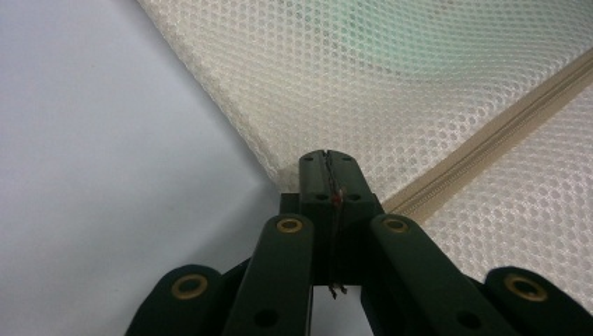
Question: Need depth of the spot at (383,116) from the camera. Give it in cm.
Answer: 12.3 centimeters.

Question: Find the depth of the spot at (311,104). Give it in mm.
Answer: 131 millimeters.

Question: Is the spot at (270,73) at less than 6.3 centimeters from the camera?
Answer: No.

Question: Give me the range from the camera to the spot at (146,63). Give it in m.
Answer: 0.133 meters.

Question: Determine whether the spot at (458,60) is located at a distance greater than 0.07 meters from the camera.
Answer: Yes.

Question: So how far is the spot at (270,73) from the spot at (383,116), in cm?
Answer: 5.3 centimeters.

